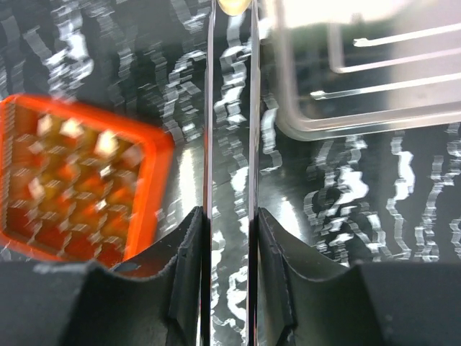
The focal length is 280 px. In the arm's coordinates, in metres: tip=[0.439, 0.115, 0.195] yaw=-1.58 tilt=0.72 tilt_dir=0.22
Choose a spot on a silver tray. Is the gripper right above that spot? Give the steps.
Silver tray: at (360, 80)
Spot straight below the gripper: (264, 166)
Error right in the picture: about 0.097 m
Error up in the picture: about 0.089 m
Picture right, in the arm's axes = (cos(yaw), sin(yaw)) = (cos(-1.58), sin(-1.58)) = (-0.009, -1.000)
Picture up, in the arm's axes = (-sin(yaw), cos(yaw)) = (1.000, -0.009)
Move = error right * picture right + error up * picture up = 0.097 * (-0.009, -1.000) + 0.089 * (1.000, -0.009) = (0.088, -0.098) m
Goal = tip + move = (0.439, 0.115) + (0.088, -0.098) = (0.527, 0.017) m
Length of the move = sqrt(0.088^2 + (-0.098)^2) = 0.132 m
Lined up (within 0.02 m)? 0.132 >= 0.02, so no
